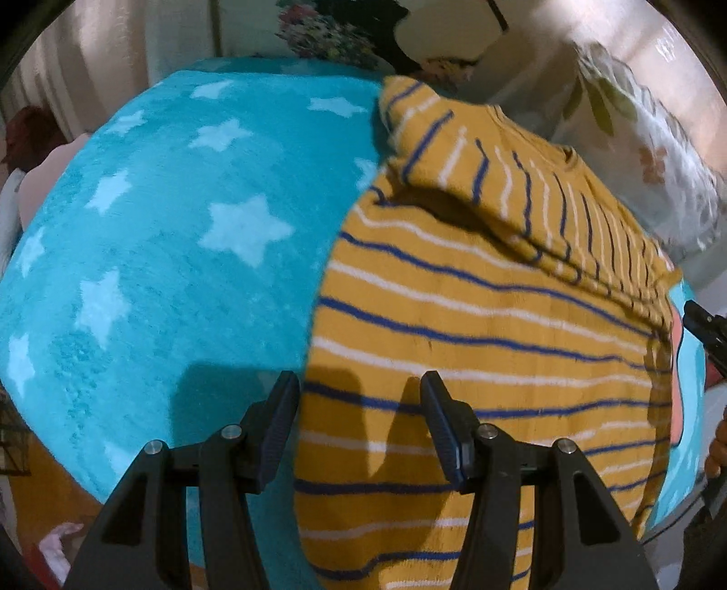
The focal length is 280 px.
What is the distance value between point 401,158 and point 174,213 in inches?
6.06

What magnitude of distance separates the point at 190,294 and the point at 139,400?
0.066 m

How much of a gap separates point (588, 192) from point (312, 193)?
0.343 m

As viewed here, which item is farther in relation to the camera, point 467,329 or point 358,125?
point 358,125

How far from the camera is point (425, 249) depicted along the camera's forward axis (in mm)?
158

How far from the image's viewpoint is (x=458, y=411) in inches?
3.39

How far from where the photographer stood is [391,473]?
0.364 feet

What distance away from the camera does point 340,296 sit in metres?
0.134

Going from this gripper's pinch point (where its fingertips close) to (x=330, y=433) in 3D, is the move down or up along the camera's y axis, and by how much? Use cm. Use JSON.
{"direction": "down", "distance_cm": 1.9}

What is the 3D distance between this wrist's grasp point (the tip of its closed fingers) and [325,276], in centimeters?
5.1

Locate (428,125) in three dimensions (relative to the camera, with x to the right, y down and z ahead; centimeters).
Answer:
(4.7, -12.3, 16.0)

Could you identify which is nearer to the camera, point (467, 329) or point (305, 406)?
point (305, 406)

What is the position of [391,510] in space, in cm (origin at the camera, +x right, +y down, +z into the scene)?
(1.5, 9.7, 10.4)

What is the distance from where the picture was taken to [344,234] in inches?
5.88

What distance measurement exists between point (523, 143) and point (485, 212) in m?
0.196

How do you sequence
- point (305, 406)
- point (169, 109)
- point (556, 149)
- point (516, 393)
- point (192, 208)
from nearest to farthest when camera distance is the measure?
point (305, 406), point (516, 393), point (192, 208), point (169, 109), point (556, 149)

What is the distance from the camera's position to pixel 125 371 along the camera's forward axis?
10.9 cm

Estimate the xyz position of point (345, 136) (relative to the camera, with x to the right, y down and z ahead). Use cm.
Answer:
(-1.3, -13.9, 20.2)

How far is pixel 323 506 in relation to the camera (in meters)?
0.088

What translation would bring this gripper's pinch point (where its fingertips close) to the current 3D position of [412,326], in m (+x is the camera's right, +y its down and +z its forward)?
(0.027, -0.023, 0.009)

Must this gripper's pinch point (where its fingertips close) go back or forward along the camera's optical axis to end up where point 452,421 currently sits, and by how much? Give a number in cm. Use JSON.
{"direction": "back", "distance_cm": 5.0}

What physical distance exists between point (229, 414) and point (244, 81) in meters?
0.333

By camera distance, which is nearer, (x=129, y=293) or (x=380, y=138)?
(x=129, y=293)

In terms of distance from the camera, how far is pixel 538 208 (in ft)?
0.541

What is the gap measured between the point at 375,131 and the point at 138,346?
24.1 cm

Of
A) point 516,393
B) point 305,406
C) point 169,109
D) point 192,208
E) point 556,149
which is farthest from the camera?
point 556,149

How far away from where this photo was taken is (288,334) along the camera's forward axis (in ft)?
0.443
